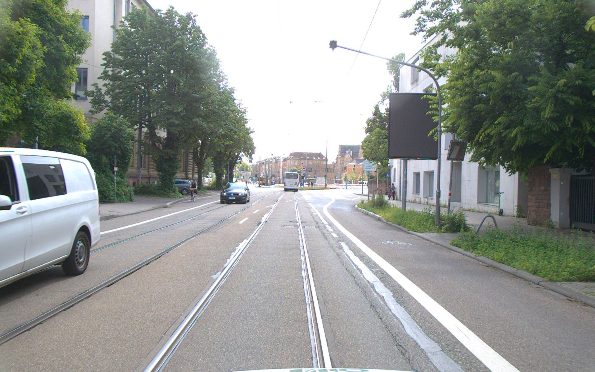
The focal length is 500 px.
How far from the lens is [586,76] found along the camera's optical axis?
13.4 m

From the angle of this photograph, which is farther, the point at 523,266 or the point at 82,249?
the point at 523,266

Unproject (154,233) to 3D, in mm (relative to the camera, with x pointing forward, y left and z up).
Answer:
(14353, 4240, -1384)

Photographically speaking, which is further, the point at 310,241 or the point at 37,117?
the point at 37,117

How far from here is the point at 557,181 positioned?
1758 cm

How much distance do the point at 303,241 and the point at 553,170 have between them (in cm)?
987

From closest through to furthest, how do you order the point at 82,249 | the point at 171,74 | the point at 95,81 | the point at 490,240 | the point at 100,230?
the point at 82,249, the point at 100,230, the point at 490,240, the point at 171,74, the point at 95,81

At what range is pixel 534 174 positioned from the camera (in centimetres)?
1931

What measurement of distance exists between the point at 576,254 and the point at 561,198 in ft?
28.3

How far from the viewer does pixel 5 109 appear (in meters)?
14.8

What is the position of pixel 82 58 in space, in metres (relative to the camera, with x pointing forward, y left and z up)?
(19.74, 8.66, 4.67)

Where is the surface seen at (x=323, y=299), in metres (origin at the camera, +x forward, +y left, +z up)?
(6.71, -0.28, -1.49)

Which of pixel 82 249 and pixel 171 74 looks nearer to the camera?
pixel 82 249

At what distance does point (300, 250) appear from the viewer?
37.9 feet

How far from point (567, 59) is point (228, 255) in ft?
44.3

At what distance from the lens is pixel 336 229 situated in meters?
17.4

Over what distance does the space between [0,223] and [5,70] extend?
36.1ft

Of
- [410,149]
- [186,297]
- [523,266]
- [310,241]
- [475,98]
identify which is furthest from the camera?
[410,149]

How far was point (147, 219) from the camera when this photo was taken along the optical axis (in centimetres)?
2082

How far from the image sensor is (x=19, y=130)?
1809 cm

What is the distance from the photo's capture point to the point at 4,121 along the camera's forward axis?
14761mm

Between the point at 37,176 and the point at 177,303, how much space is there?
2.64m

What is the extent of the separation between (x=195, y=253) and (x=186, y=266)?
1.71 m
